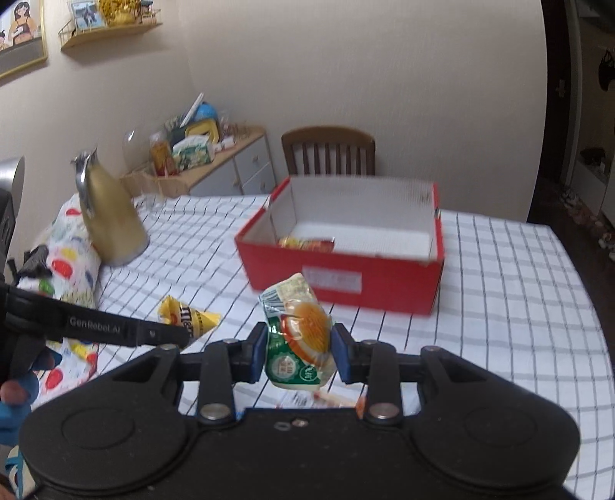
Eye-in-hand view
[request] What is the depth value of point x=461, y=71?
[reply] 78.8 centimetres
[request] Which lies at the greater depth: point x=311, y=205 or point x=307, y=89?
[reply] Point x=307, y=89
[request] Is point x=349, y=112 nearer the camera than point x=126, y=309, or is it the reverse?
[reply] Point x=126, y=309
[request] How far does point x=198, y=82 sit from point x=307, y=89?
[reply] 56.3 centimetres
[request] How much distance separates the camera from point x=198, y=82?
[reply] 114.8 centimetres
